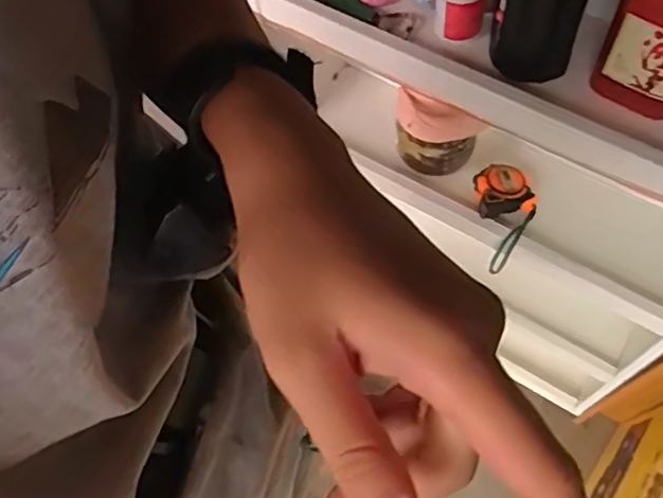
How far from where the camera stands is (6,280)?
0.561 feet

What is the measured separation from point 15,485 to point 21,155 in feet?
0.376

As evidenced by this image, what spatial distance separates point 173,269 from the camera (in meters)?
0.254

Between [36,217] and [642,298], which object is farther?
[642,298]

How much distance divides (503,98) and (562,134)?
6.4cm

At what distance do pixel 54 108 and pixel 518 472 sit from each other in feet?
0.500

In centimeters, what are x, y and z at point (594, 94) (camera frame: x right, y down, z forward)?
(25.1, -14.7, 56.8)

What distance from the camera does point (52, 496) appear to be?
0.698 ft

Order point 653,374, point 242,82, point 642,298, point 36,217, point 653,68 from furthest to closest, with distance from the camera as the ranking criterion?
point 653,374, point 642,298, point 653,68, point 242,82, point 36,217

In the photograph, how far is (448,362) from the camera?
5.99 inches

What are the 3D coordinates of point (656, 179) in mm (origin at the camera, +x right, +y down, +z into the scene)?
(286, -61, 526)

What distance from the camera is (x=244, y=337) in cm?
32.7

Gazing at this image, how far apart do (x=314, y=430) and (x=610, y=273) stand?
0.676 m

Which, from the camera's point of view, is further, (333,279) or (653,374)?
(653,374)

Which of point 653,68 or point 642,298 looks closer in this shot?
point 653,68

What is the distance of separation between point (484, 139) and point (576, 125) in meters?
0.187

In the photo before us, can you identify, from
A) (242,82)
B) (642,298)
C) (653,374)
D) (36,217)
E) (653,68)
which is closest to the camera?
(36,217)

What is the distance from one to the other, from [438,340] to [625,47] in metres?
0.456

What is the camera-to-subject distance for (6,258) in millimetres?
168

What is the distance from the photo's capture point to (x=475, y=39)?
0.603 metres

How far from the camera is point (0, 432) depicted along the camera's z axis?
0.191m

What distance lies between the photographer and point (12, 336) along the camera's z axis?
0.180m

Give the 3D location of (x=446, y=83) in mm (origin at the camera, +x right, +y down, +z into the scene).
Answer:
(114, -164, 595)
